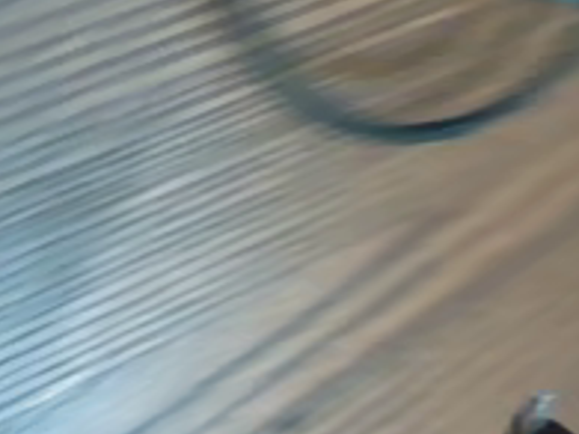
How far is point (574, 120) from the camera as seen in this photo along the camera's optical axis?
239 mm

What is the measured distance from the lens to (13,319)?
7.26 inches

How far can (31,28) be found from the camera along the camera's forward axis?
16.2cm

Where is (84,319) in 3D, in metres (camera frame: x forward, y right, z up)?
(0.192, -0.041, -0.020)

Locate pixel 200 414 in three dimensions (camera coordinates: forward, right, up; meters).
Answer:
(0.218, -0.020, -0.043)

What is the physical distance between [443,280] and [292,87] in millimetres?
72

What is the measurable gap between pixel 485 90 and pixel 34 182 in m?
0.104

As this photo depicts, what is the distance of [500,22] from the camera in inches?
8.43

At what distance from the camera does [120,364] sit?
201 mm

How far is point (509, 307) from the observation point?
0.838 ft

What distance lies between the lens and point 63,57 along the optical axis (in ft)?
0.549

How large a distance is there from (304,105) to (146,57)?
1.46 inches

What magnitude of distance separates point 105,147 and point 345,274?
6.9 centimetres

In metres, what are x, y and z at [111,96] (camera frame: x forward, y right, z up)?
(0.175, -0.033, 0.022)

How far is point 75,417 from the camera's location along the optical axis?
201 mm

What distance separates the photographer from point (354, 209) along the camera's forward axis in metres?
0.215
